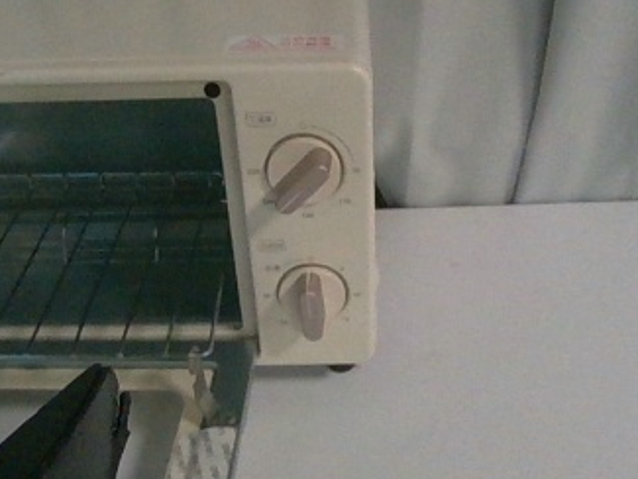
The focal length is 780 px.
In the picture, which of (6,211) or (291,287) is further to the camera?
(6,211)

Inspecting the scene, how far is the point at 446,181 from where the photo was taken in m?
0.601

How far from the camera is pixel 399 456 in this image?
1.367 feet

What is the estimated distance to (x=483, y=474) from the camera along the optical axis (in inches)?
15.96

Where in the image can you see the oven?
[105,40]

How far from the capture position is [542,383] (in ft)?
1.495

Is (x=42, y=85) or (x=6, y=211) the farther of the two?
(x=6, y=211)

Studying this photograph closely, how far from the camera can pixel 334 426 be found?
1.424 ft

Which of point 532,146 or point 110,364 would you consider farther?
point 532,146

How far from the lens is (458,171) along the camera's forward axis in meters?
0.596

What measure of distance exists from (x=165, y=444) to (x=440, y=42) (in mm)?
314

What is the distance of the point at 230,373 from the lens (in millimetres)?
414

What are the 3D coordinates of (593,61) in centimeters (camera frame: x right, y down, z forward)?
(19.0, -12.3, 52.8)

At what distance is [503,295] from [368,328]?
0.493ft

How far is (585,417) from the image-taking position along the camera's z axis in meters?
0.434

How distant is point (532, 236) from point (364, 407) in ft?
0.695

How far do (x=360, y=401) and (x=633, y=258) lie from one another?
0.782 ft

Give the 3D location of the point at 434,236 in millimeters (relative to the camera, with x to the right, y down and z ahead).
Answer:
(86, -3, 583)
